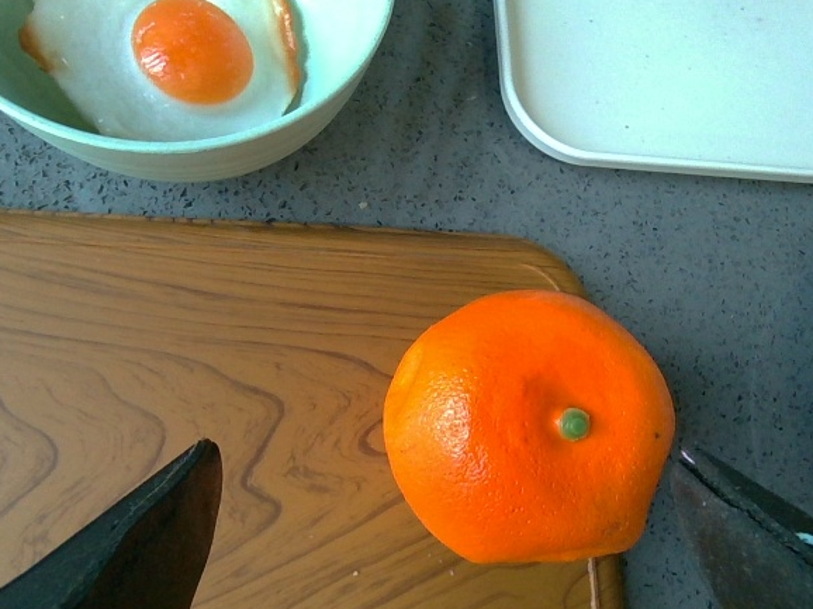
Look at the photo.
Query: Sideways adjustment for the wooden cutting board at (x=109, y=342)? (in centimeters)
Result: Left: 9.7 cm
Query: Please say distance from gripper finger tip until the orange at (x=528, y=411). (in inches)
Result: 1.4 in
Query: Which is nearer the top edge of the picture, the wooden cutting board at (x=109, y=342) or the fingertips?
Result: The wooden cutting board at (x=109, y=342)
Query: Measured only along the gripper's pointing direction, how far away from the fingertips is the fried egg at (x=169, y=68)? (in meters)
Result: 0.124 m
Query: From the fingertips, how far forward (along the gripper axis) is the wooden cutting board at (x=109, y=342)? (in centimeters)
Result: 7.4 cm
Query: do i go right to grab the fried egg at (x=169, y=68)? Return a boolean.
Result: False
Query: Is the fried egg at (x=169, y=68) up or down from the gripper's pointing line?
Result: Up
